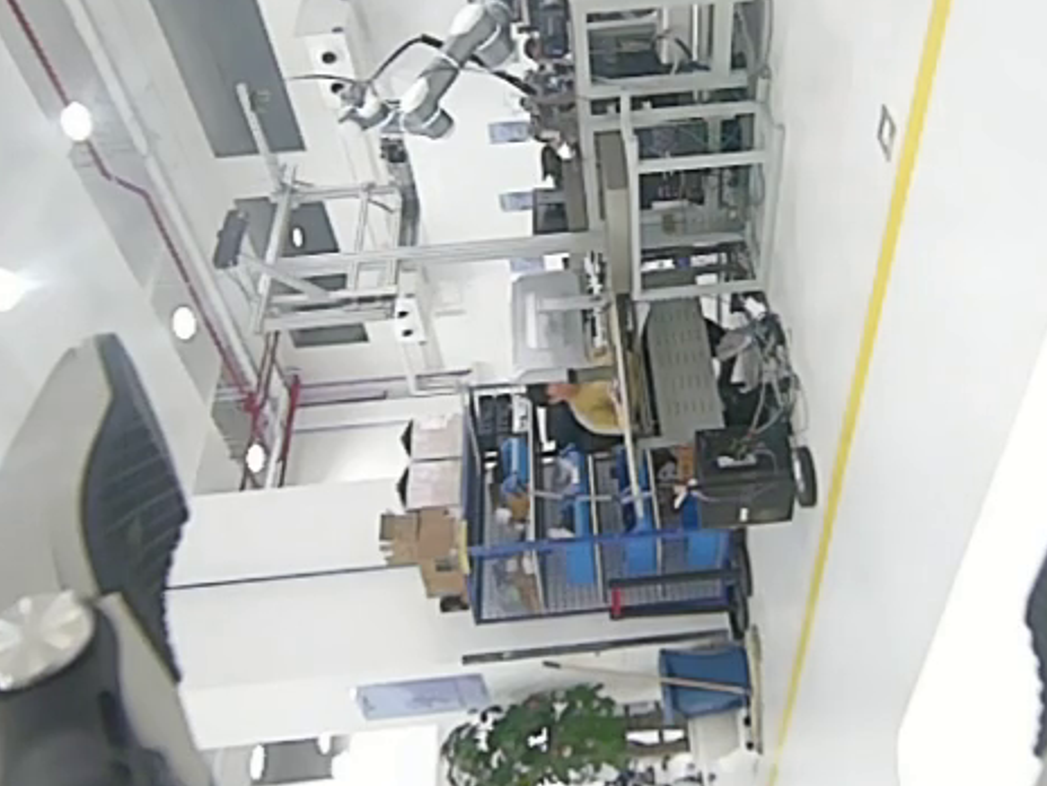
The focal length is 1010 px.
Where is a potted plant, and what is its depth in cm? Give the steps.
Location: (531, 735)
Opposite edges: (448, 773), (631, 714)
Span in pixels = √((631 - 448)² + (773 - 714)²) = 192 px
Physical span ≈ 116.5 cm
Distance from the camera = focal length · physical span / span in pixels = 1010 · 116.5 / 192 = 612.8 cm
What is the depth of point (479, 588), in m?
5.647
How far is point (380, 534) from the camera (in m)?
5.855
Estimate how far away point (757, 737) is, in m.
5.655
